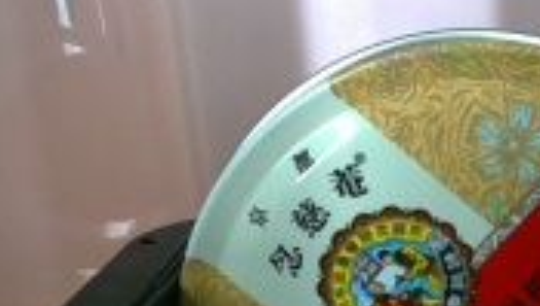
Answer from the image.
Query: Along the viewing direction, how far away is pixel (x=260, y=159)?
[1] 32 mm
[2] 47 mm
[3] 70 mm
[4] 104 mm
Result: [3]
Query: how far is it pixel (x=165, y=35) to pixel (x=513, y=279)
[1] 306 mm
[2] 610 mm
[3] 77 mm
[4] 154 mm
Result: [4]
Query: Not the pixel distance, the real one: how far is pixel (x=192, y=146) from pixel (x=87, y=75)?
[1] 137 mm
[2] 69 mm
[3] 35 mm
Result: [3]
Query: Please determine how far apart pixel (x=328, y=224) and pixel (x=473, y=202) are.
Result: 15 mm
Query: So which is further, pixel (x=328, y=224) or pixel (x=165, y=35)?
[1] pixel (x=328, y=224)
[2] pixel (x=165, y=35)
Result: [2]
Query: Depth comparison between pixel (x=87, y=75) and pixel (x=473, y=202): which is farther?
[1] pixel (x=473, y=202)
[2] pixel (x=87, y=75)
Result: [2]
